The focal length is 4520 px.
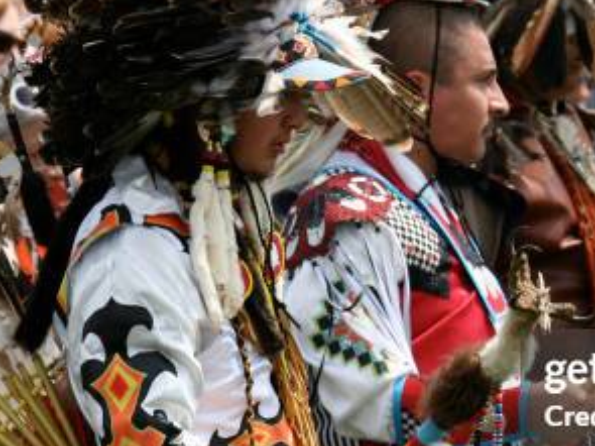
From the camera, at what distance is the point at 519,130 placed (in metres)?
10.4

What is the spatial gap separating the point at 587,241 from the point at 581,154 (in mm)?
310

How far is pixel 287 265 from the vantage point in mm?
8542

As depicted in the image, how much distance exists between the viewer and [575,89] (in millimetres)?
10694

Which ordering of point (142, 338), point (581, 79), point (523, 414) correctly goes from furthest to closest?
point (581, 79)
point (523, 414)
point (142, 338)

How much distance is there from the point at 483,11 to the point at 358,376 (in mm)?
1745

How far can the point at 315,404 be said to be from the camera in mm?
8480

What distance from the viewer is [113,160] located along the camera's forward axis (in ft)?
23.6

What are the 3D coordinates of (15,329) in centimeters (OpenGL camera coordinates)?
(-48, -18, -762)

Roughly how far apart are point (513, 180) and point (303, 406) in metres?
2.78

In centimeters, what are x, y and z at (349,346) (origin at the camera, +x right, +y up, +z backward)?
(10, -23, -832)

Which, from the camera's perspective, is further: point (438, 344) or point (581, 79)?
point (581, 79)

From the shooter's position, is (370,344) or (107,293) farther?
(370,344)

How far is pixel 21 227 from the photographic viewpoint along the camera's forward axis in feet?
29.1

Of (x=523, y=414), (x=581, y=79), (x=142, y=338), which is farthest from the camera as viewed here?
(x=581, y=79)

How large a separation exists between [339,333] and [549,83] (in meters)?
2.31

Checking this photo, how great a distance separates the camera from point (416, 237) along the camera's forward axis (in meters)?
8.79

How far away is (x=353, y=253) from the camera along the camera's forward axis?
28.1 feet

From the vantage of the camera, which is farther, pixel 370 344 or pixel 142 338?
pixel 370 344

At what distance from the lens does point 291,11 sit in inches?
284

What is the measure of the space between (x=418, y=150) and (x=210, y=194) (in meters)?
2.11

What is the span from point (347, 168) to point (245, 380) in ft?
6.20

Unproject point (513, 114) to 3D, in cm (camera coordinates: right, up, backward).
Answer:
(50, 25, -1054)
